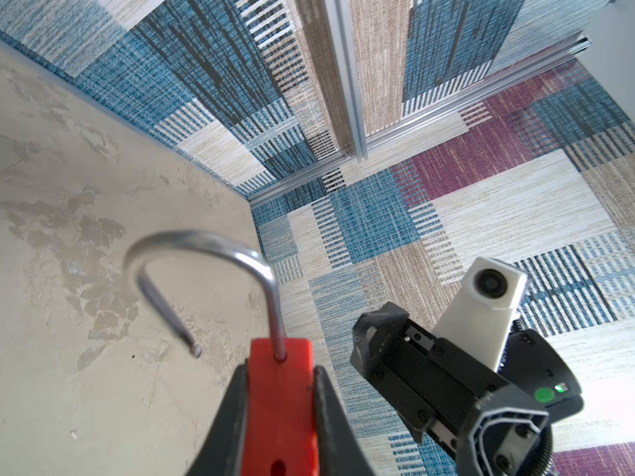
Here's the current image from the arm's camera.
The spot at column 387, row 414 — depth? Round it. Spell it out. Seventy-two centimetres.
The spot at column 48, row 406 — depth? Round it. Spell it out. Twenty-one centimetres.
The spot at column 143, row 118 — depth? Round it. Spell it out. Forty-six centimetres.
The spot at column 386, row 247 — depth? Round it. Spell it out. Seventy-eight centimetres.
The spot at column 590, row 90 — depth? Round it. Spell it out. Seventy-two centimetres.
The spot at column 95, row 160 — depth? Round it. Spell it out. Thirty-three centimetres.
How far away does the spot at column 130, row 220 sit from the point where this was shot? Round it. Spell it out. Thirty-six centimetres.
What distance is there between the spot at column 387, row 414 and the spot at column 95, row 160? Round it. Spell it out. Eighty centimetres.
